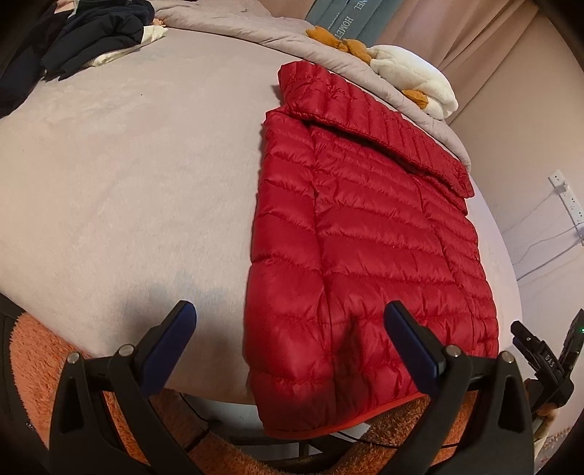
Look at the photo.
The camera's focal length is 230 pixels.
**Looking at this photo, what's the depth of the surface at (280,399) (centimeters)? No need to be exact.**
10cm.

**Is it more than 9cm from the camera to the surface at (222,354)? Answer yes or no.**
Yes.

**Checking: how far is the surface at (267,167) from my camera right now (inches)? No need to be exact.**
7in.

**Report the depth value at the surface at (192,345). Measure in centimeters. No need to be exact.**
11cm.

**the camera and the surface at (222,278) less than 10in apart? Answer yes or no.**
Yes.

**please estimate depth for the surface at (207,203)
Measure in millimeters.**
162mm.

